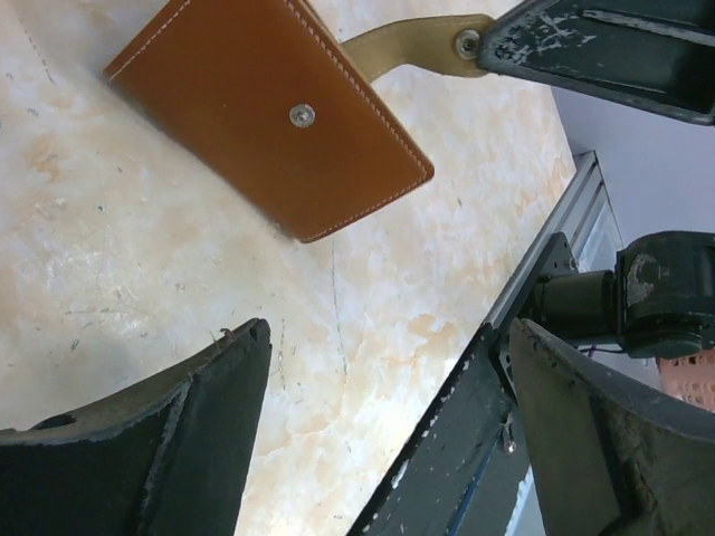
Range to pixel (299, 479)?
I'd say 22.2 cm.

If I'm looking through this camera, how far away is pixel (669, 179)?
Estimated at 59.2 cm.

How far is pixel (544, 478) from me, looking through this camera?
Estimated at 11.2 cm.

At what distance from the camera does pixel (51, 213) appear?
About 16.6 cm.

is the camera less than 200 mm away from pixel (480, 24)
yes

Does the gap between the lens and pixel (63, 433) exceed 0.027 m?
yes

